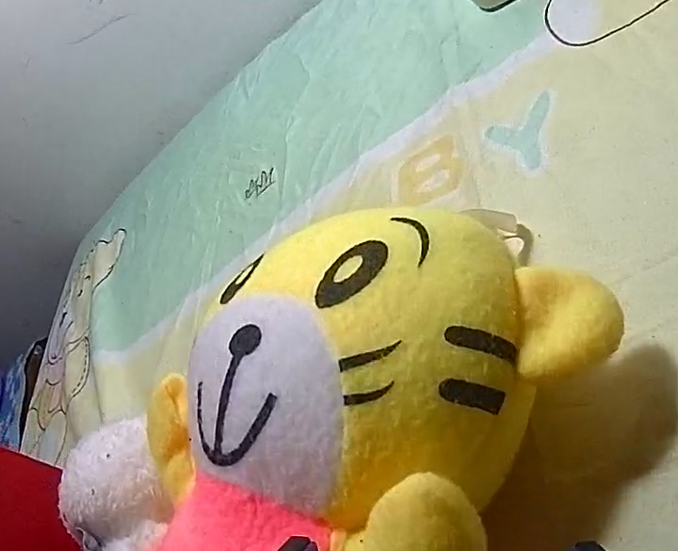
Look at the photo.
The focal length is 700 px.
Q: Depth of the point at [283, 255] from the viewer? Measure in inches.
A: 7.9
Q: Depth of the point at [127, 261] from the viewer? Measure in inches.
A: 23.2
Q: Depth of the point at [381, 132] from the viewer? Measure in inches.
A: 14.1
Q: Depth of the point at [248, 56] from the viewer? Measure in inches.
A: 23.7
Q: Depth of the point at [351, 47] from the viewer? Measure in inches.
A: 17.5
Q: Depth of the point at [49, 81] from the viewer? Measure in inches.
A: 24.4
